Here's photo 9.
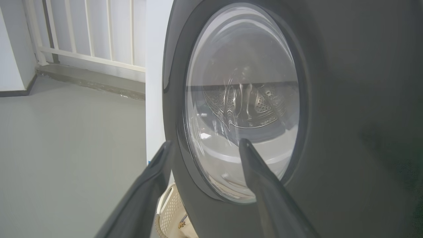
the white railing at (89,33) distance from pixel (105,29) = 12.7 centimetres
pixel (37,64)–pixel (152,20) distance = 140.5 centimetres
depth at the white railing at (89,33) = 105.8 centimetres
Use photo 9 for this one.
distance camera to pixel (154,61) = 42.6 centimetres
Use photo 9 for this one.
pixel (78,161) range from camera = 65.5 centimetres
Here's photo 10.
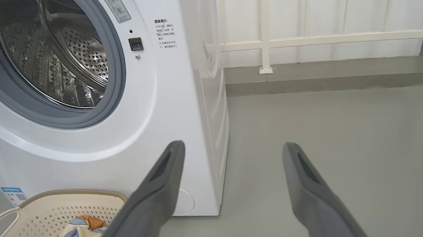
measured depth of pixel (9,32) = 53.8 centimetres
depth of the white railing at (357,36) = 108.7 centimetres
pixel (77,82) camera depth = 67.2 centimetres
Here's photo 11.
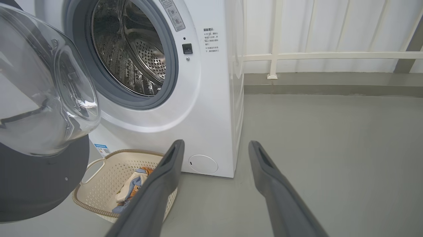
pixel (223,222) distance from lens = 47.0 centimetres
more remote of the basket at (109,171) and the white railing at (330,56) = the white railing
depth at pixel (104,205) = 53.6 centimetres
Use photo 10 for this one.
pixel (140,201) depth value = 7.4 centimetres
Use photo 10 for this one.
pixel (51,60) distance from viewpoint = 64.7 centimetres
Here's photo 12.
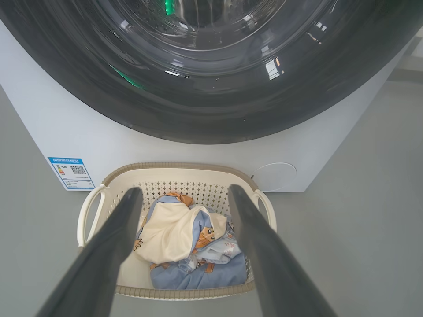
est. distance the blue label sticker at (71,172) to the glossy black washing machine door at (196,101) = 31.6 centimetres
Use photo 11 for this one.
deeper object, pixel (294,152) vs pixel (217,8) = pixel (294,152)
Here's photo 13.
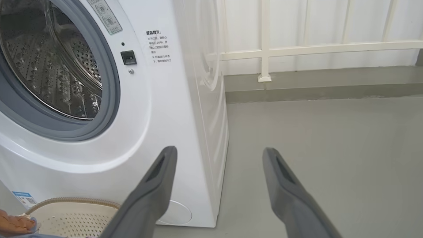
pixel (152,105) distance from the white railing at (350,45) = 103.0 centimetres
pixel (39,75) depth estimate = 52.6 centimetres
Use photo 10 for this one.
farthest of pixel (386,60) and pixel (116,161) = pixel (386,60)
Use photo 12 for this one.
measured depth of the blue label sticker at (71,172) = 42.3 centimetres
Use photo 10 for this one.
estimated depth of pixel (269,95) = 118.5 centimetres
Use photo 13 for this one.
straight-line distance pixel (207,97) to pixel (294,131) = 53.0 centimetres
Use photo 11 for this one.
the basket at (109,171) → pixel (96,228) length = 17.4 centimetres
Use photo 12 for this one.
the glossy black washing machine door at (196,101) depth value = 29.8 centimetres
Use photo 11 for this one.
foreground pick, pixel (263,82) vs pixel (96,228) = pixel (96,228)
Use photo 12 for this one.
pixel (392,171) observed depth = 67.7 centimetres
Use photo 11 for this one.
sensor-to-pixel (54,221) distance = 52.3 centimetres
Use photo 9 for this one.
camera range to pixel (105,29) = 103.9 centimetres
